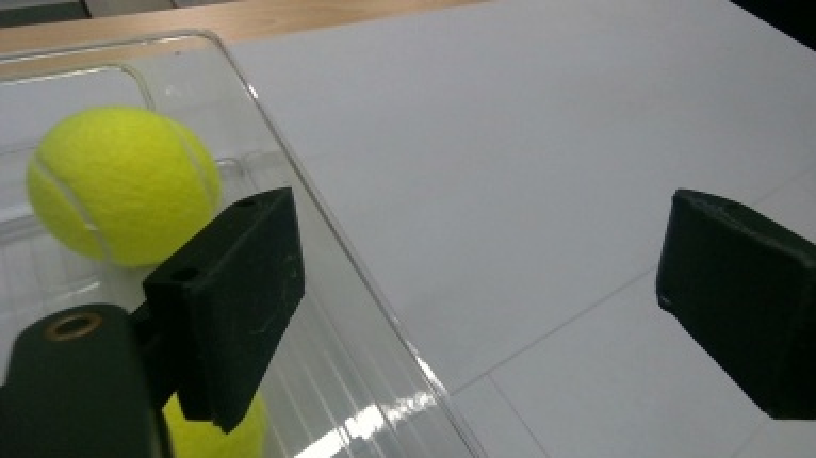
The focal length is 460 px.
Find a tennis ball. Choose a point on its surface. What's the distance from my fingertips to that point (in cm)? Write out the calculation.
Where the fingertips would meet: at (471, 235), depth ≈ 10.8 cm
Tennis ball: at (124, 175), depth ≈ 16.9 cm
Forward = object depth − fingertip depth = 16.9 − 10.8 = 6.1 cm
Right of the fingertips ≈ -12.5 cm
Down from the fingertips ≈ -2.5 cm
Straight-line distance = √(forward² + right² + down²) = √(6.1² + (-12.5)² + (-2.5)²) = 14.1 cm
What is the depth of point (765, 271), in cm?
7.6
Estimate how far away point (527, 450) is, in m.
0.196
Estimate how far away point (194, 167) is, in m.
0.189
